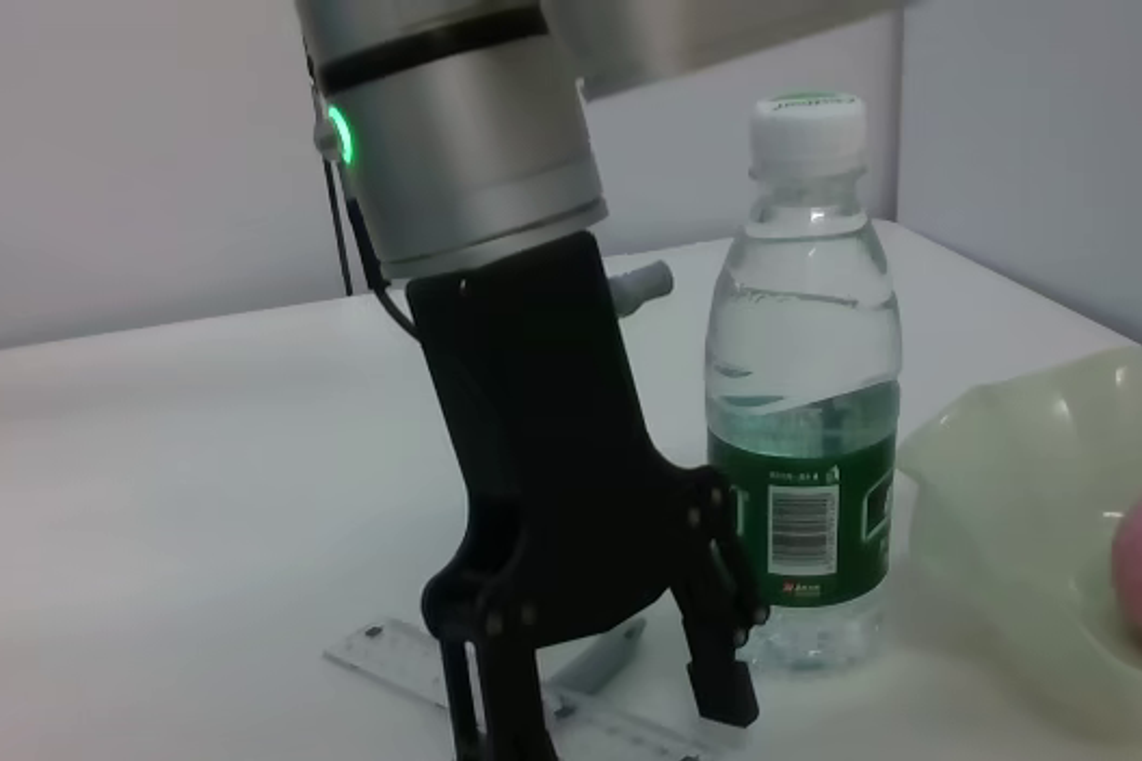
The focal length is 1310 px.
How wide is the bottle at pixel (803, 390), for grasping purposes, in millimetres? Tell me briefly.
The width across the bottle at pixel (803, 390) works out to 57 millimeters.

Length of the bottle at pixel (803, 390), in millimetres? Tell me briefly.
The length of the bottle at pixel (803, 390) is about 176 millimeters.

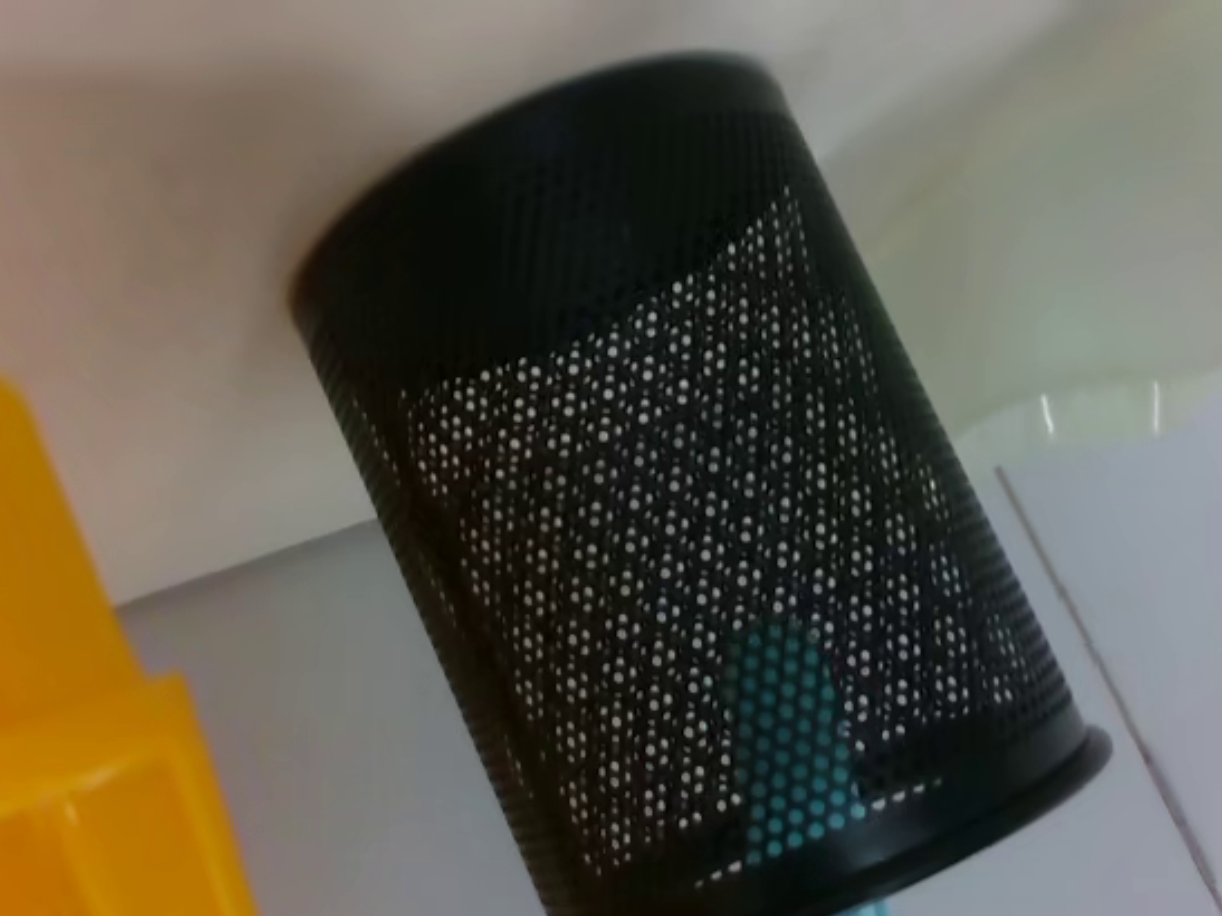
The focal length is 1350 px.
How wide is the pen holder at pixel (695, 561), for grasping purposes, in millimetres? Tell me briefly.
The width across the pen holder at pixel (695, 561) works out to 75 millimeters.

